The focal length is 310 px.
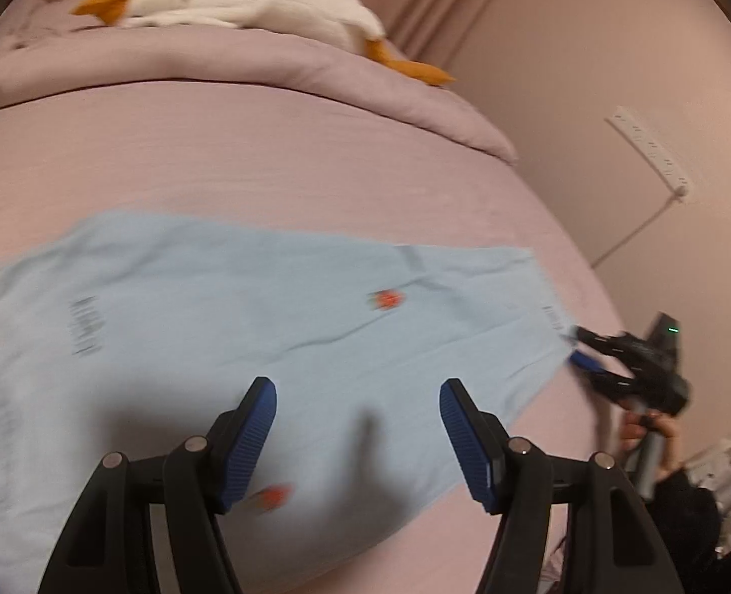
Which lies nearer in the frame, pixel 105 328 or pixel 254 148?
pixel 105 328

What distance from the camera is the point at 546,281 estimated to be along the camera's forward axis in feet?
1.294

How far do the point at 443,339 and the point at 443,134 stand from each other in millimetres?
525

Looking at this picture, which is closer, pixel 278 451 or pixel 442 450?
pixel 278 451

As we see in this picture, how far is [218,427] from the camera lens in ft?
0.251

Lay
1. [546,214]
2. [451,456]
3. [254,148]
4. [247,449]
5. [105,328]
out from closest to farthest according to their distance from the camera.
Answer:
[247,449]
[105,328]
[451,456]
[254,148]
[546,214]

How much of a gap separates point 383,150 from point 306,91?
17.2cm

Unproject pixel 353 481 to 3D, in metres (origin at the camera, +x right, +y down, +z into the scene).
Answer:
(-0.006, 0.096, 0.141)

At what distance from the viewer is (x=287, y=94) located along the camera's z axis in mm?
395

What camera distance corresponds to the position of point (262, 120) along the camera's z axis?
317 mm

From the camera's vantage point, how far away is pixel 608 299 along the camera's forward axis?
0.554 m

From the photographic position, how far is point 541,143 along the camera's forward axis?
95.8cm

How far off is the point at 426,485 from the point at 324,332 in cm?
11.3

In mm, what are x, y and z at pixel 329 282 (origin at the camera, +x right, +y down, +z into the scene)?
(-25, -10, 216)

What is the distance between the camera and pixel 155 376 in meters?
0.124

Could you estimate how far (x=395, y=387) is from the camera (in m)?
0.187

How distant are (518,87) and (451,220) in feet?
3.711

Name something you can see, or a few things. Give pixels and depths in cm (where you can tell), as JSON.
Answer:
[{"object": "white power strip", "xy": [652, 152]}, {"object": "white plush goose", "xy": [259, 1]}, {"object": "folded pink duvet", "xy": [259, 77], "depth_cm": 34.1}, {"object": "light blue pants", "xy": [240, 328], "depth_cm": 16.4}]
